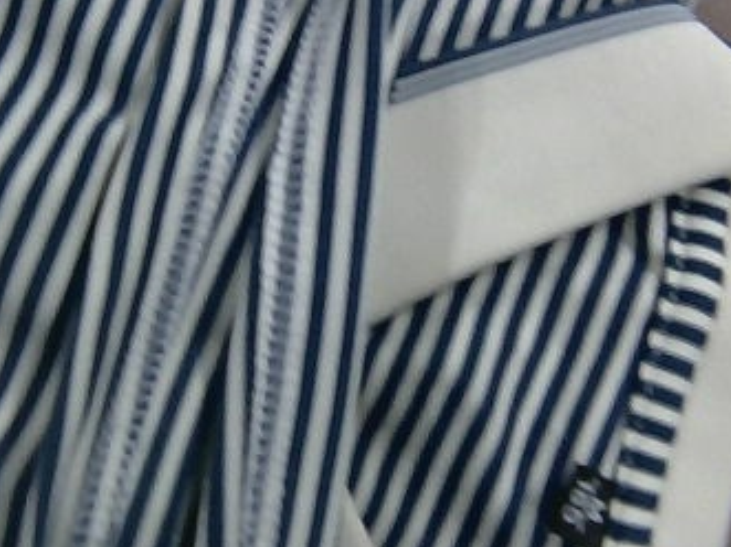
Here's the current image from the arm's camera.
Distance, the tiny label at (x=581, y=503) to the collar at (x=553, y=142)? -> 2.8 in
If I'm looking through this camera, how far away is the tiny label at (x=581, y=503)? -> 7.9 in
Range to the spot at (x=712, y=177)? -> 8.3 in
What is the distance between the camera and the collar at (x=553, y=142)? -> 8.0 in
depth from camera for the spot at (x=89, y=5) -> 7.3 in
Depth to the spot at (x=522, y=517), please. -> 7.8 in
